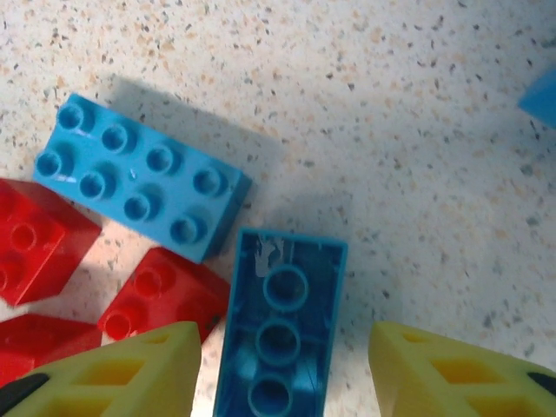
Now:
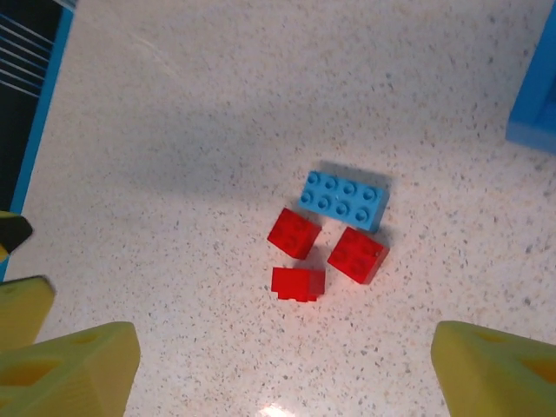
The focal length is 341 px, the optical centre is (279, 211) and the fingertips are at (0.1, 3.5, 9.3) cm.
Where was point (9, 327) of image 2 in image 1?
out of view
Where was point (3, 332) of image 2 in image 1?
out of view
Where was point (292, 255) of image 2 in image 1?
[11, 301]
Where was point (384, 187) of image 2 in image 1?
[243, 161]
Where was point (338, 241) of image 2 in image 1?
[131, 275]
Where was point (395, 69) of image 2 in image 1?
out of view
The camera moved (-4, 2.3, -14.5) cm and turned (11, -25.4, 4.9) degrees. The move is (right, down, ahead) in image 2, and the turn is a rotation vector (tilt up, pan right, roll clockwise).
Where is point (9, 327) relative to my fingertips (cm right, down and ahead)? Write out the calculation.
In image 1: out of view, so can't triangulate
Estimated depth: about 14.6 cm
Right of the camera = (x - centre x) * depth / focal length = (9 - 279) * 14.6 / 341 = -11.6 cm
Down from the camera = (y - centre y) * depth / focal length = (327 - 211) * 14.6 / 341 = 5.0 cm
Offset = (right, down, depth) - fingertips = (-11.6, 5.0, 14.6) - (0.1, 3.5, 9.3) = (-11.7, 1.5, 5.3) cm
Would the fingertips close on that exact spot? no
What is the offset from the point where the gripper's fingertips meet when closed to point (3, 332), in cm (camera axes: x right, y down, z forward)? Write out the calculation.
In image 1: out of view, so can't triangulate
Estimated depth: about 14.3 cm
Right of the camera = (x - centre x) * depth / focal length = (3 - 279) * 14.3 / 341 = -11.6 cm
Down from the camera = (y - centre y) * depth / focal length = (332 - 211) * 14.3 / 341 = 5.1 cm
Offset = (right, down, depth) - fingertips = (-11.6, 5.1, 14.3) - (0.1, 3.5, 9.3) = (-11.7, 1.6, 5.0) cm
Would the fingertips close on that exact spot? no
